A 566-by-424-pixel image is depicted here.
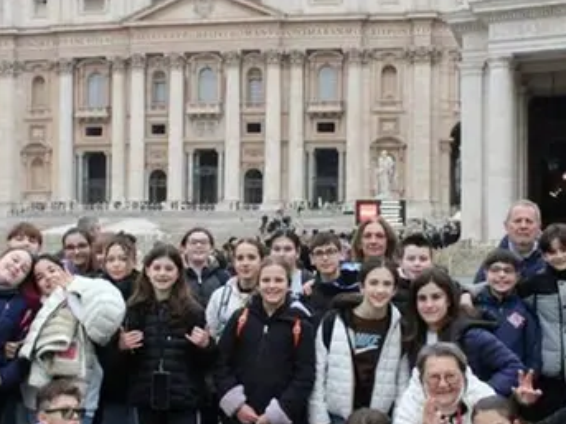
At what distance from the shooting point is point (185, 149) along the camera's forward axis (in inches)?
2802

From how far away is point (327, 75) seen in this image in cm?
7037

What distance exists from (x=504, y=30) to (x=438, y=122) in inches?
1584

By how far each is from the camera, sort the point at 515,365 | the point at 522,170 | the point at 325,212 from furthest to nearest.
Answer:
the point at 325,212 → the point at 522,170 → the point at 515,365

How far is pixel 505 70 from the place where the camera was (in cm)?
2872

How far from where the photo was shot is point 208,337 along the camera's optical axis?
7212 millimetres

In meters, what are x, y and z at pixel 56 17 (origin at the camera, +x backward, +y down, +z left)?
(-74.27, -12.97, 15.05)

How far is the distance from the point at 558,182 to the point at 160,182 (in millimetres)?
41928

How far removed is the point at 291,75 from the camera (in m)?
69.9

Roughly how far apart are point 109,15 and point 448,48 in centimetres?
2226

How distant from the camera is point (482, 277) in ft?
27.6

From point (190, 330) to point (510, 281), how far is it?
6.80 ft

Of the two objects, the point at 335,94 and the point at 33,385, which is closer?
the point at 33,385

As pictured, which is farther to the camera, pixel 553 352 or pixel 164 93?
pixel 164 93

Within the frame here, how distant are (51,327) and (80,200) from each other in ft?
222

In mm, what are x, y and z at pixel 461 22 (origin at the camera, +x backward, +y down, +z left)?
(-29486, -5046, -4739)

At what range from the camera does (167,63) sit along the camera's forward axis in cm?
7115

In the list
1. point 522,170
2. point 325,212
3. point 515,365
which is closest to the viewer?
point 515,365

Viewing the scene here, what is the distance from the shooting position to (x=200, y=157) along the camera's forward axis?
72.5 m

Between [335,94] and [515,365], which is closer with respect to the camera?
[515,365]

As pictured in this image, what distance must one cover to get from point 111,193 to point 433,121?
829 inches

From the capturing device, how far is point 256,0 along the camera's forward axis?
7002 centimetres

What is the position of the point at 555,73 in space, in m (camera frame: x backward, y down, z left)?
(-31.08, -3.89, -7.64)
